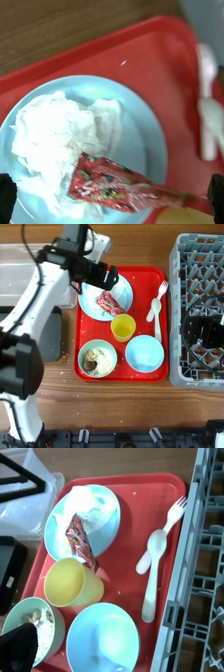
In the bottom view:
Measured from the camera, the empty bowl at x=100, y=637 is 13.8 inches away.
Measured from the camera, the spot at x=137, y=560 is 14.4 inches away.
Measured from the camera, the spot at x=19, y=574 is 19.0 inches away.
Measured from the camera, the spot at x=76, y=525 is 16.3 inches away.
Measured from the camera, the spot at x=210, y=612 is 10.9 inches away.
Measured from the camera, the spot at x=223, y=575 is 9.8 inches away.
